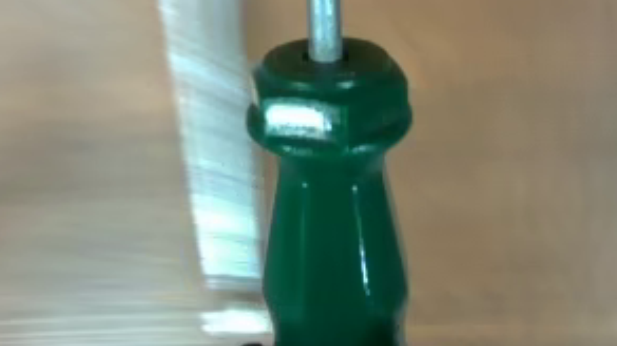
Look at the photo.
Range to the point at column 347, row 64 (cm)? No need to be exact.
8 cm
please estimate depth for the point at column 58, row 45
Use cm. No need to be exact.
19 cm
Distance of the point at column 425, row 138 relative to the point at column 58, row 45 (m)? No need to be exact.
0.10 m
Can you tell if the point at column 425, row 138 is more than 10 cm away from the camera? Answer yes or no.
yes
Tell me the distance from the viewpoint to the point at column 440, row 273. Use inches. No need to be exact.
8 in
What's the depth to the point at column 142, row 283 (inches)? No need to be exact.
8 in
